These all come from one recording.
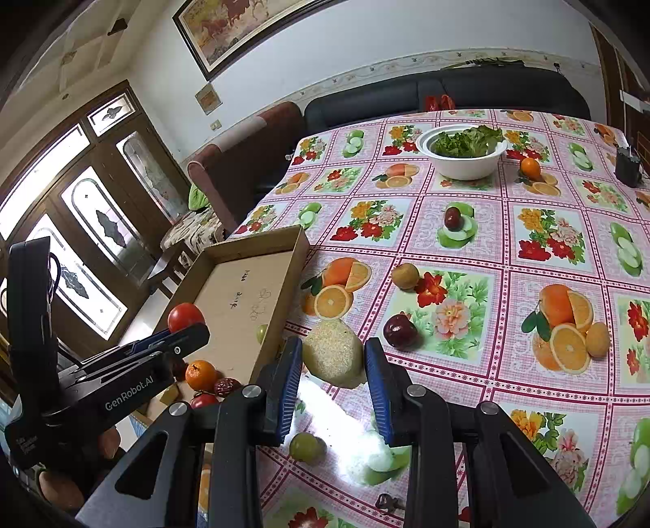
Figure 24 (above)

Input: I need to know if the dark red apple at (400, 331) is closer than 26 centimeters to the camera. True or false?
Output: true
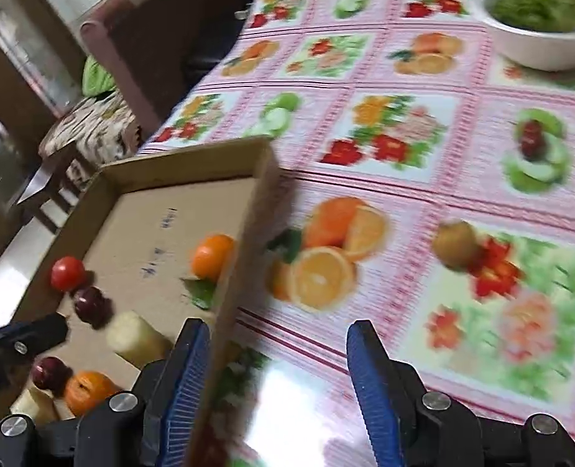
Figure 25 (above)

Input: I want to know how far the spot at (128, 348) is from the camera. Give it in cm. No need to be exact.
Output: 21
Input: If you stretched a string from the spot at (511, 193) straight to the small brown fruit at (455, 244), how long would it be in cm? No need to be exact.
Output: 7
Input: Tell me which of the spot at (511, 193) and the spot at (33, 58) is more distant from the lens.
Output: spot at (33, 58)
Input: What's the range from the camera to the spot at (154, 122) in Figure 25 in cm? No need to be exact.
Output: 143
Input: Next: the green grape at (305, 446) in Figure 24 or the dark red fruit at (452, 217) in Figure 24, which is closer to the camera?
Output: green grape
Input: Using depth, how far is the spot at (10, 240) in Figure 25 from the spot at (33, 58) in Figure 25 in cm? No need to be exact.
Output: 155
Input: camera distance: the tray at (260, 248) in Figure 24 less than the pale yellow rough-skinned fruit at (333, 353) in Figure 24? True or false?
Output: false
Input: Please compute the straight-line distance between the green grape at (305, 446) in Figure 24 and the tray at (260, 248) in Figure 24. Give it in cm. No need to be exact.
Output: 29
